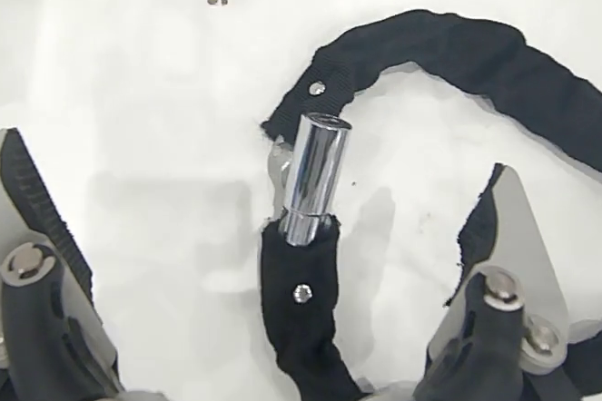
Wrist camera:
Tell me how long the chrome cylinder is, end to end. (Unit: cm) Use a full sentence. Taking its longest dimension, the chrome cylinder measures about 4.9 cm.
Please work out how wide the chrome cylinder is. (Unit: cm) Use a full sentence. The real-world width of the chrome cylinder is close to 1.8 cm.
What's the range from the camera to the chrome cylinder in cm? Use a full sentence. The chrome cylinder has a depth from the camera of 15.5 cm.
